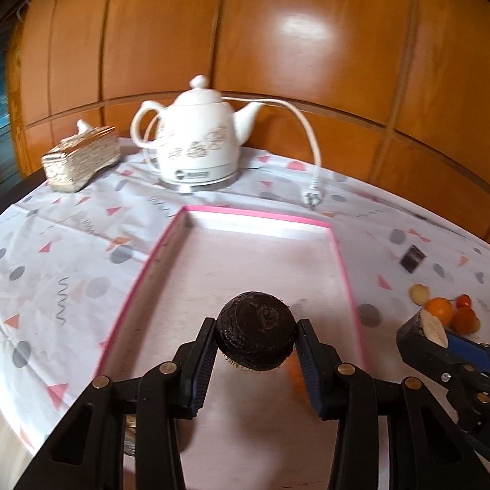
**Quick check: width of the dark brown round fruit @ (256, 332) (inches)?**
1.5

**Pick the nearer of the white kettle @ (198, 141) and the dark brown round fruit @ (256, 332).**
dark brown round fruit

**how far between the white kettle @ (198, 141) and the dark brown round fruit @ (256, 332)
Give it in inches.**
12.0

